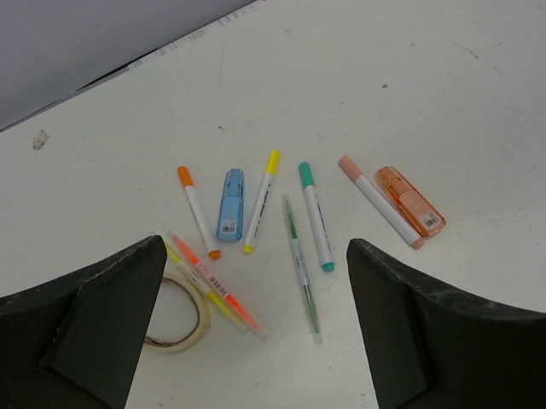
(1) How far do you reckon pixel (543,250) is from pixel (261,250)? In centimeters, please. Roughly is fine.
Solution: 27 centimeters
(2) How far do you reckon pixel (250,242) is from pixel (266,252)? In centimeters, please. Roughly is fine.
Solution: 2 centimeters
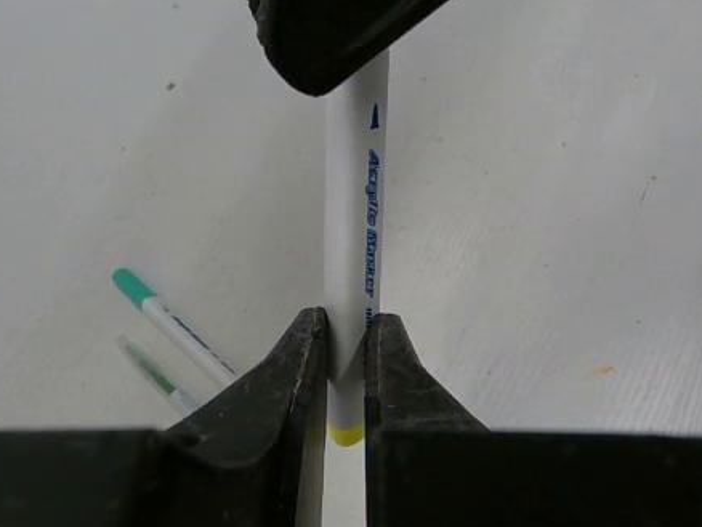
(3) How far do you reckon pixel (617,309) is from pixel (265,185)? In centimeters, please. Roughly is fine.
Solution: 23 centimeters
(4) How far do you reckon pixel (606,303) is from pixel (281,180)? In centimeters, please. Roughly is fine.
Solution: 21 centimeters
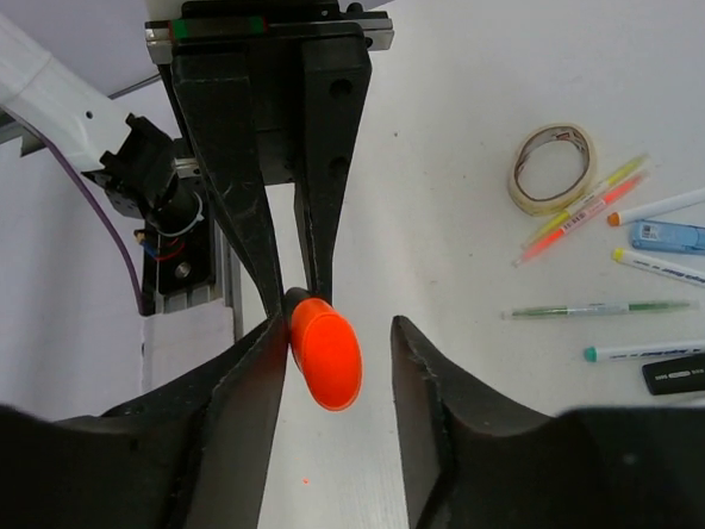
(5) How far do you reckon pixel (504,337) is from pixel (312,309)? In centimeters, please. Roughly is fine.
Solution: 31 centimeters
(6) How far do you reckon pixel (379,406) is from pixel (243,369)? In centimeters, please. Roughly is fine.
Solution: 34 centimeters
